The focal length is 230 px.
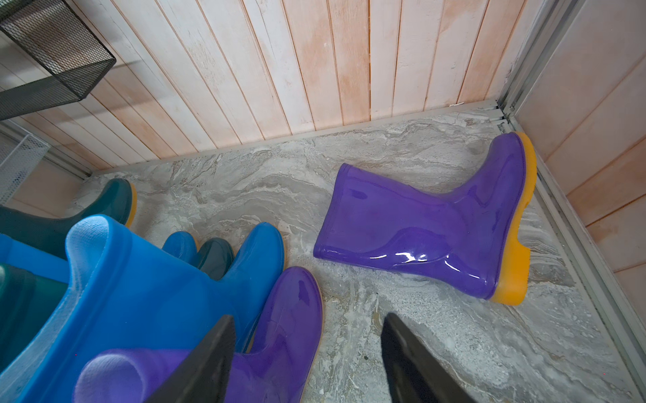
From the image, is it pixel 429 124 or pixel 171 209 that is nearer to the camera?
pixel 429 124

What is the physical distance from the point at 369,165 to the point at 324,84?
0.187 meters

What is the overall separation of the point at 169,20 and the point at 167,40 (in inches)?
1.41

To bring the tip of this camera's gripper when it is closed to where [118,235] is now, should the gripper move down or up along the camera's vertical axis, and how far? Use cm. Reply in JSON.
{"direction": "up", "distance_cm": 2.6}

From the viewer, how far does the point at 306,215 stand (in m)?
0.444

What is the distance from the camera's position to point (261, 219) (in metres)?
0.466

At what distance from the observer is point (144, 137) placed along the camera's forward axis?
616mm

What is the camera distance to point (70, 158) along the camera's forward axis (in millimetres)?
684

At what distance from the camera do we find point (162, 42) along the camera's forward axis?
433 mm

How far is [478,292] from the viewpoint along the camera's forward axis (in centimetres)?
28.8

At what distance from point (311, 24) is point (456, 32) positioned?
0.832ft

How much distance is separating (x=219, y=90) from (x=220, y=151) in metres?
0.155

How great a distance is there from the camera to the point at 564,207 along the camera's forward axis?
36.7cm

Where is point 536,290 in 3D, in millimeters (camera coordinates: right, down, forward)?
(305, 115, 303)

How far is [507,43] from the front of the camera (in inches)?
15.85

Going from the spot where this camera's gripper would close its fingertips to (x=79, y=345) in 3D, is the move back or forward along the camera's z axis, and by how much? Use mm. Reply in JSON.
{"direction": "forward", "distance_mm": 47}

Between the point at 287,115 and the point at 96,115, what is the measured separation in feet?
1.577

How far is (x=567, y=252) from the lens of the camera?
0.331 m

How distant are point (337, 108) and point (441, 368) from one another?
20.43 inches

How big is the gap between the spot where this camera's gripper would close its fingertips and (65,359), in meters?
0.158

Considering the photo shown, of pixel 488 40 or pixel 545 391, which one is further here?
pixel 488 40

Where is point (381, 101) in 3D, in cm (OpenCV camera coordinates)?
(15.9, -20.3, 50.4)

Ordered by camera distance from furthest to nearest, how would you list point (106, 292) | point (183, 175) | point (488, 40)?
point (183, 175), point (488, 40), point (106, 292)

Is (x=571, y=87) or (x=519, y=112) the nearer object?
(x=571, y=87)

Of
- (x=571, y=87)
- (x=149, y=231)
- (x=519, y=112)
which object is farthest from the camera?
(x=149, y=231)

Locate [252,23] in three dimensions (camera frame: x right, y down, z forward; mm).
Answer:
(-102, -291, 401)

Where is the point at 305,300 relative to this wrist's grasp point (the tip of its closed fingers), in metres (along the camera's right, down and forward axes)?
(-0.008, 0.088, 0.236)
